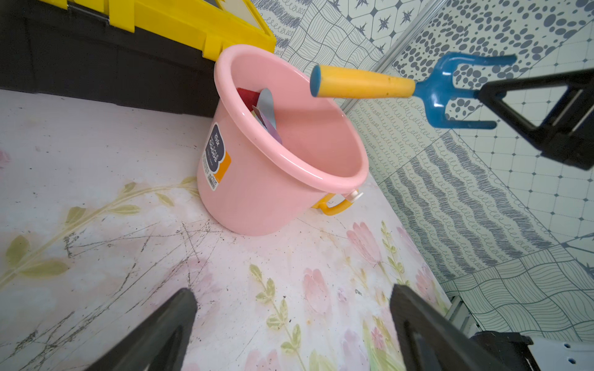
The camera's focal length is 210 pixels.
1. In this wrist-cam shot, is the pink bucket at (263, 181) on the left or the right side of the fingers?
Left, no doubt.
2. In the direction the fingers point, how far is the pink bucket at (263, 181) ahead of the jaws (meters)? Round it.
0.13 m or so.
